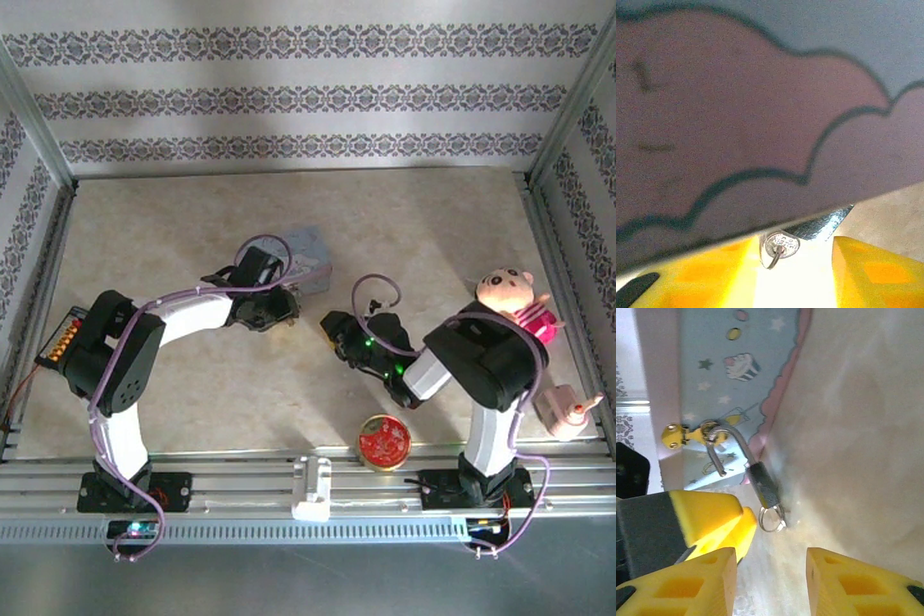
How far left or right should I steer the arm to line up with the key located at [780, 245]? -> left 0.7cm
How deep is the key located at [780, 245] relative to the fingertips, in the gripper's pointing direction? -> ~1.7cm
